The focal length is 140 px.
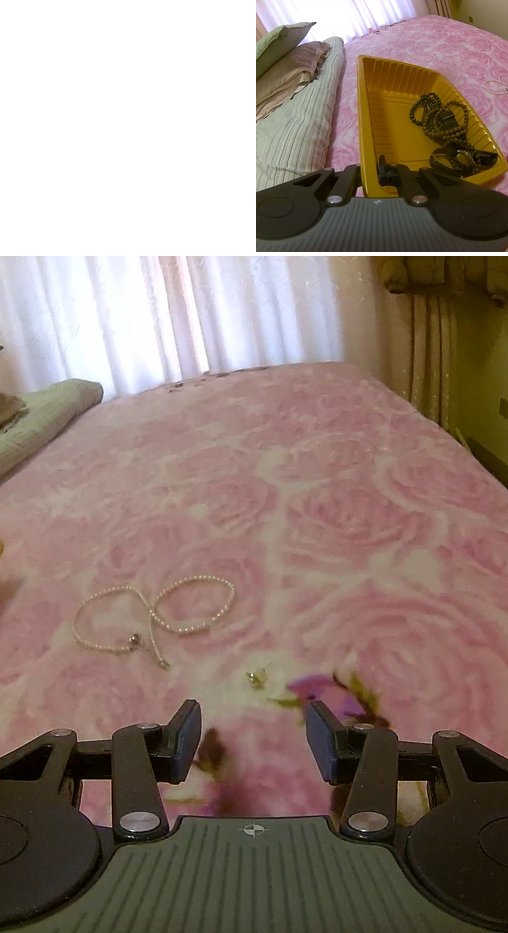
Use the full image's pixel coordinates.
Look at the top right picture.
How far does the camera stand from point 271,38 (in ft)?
1.022

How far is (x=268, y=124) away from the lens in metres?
0.409

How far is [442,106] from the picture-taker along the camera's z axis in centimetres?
26.7

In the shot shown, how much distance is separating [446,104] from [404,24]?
990mm

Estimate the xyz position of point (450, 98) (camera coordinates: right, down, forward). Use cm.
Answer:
(14.2, -5.7, 27.2)

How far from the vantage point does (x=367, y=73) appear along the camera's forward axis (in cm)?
27.5

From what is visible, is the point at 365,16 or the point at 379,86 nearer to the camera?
the point at 379,86

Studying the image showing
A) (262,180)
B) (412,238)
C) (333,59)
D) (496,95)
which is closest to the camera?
(412,238)

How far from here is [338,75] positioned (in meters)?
0.553

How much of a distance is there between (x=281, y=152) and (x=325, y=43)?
76.5 centimetres

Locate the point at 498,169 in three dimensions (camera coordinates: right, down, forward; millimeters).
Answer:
(157, 59, 140)

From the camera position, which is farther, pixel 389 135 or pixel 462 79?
pixel 462 79

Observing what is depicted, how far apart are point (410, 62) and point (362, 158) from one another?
1.558ft

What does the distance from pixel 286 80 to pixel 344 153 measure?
14.98 inches

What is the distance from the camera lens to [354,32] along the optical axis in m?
1.503

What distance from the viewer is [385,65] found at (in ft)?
0.903

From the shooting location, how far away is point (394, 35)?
81.5 centimetres
